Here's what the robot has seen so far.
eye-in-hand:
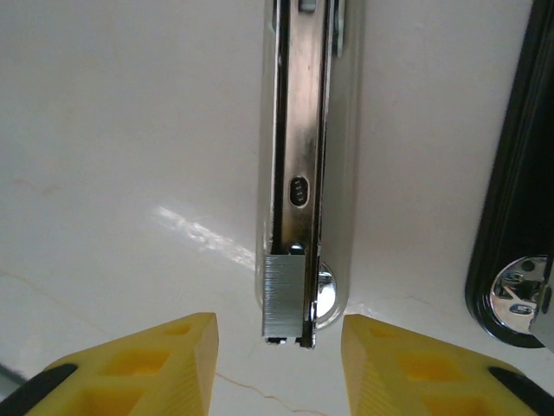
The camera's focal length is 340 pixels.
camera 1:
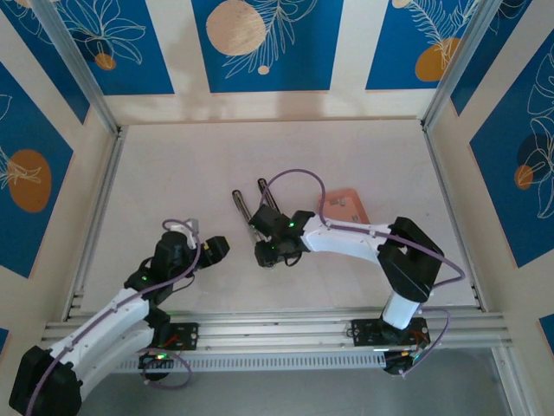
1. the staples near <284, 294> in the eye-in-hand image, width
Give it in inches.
~0.5 inches
